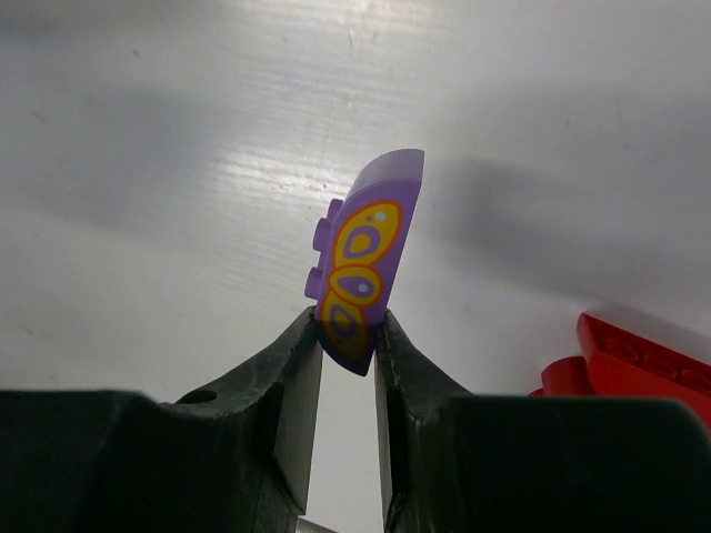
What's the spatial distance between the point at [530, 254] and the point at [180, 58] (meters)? 0.183
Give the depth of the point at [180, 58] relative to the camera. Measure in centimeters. 20.0
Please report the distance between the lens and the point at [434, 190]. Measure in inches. 7.5
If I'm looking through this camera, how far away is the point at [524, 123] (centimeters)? 17.1
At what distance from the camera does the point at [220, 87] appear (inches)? 7.9
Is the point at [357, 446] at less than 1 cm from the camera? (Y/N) N
